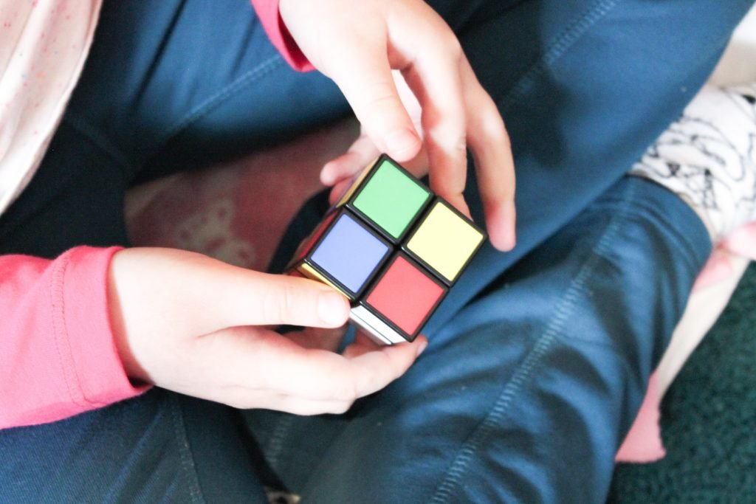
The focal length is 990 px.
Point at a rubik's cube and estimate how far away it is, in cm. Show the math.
Location: (389, 251)
Edge pixels: (364, 329), (413, 177)
Size in the image = sqrt((413 - 364)**2 + (329 - 177)**2) = 160 px
Real size ~ 6.0 cm
Distance = focal length * real size / size in the image = 990 * 6.0 / 160 = 37.1 cm
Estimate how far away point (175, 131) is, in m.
0.471
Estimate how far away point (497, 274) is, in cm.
47.3
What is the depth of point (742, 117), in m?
0.536
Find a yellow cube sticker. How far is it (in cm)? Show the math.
Location: (444, 241)
Edge pixels: (431, 208), (459, 274)
Size in the image = sqrt((459 - 431)**2 + (274 - 208)**2) = 72 px
Real size ~ 2.7 cm
Distance = focal length * real size / size in the image = 990 * 2.7 / 72 = 37.1 cm
